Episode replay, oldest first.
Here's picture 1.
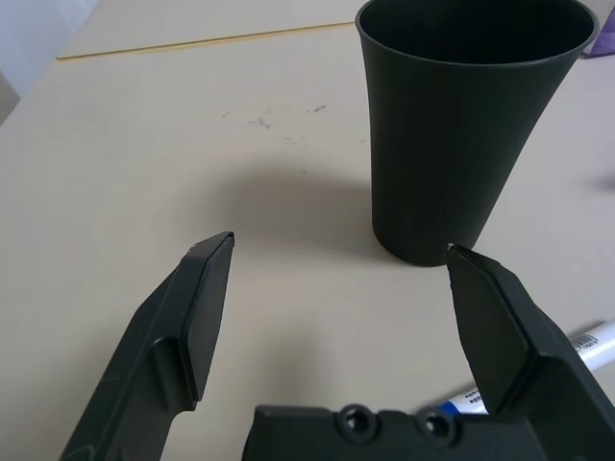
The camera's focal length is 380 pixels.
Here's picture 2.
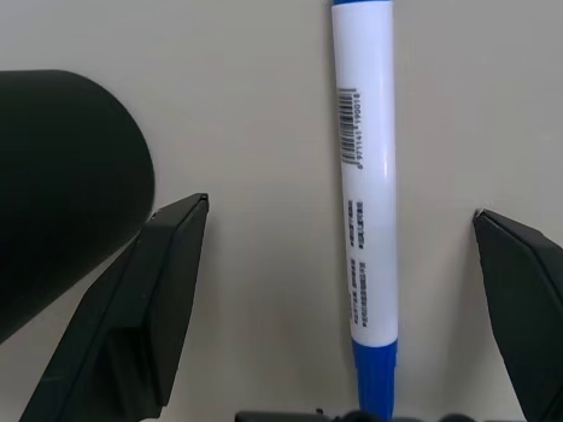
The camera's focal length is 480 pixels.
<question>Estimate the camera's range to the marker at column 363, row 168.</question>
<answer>about 0.131 m</answer>
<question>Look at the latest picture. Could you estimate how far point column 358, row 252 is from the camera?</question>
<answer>about 0.142 m</answer>
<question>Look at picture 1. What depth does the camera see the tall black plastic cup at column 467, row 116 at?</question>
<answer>about 0.149 m</answer>
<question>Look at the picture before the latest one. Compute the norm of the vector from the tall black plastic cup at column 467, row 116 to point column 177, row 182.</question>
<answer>about 0.266 m</answer>
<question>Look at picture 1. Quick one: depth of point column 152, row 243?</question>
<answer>about 0.300 m</answer>
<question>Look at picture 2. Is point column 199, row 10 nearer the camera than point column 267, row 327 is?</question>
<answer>yes</answer>
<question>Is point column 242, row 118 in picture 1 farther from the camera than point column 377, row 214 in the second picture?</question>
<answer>yes</answer>
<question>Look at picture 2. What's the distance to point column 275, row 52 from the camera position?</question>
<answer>about 0.137 m</answer>
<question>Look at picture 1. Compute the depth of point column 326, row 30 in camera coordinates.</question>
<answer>about 0.508 m</answer>
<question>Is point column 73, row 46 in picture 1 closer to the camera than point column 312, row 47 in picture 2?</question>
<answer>no</answer>
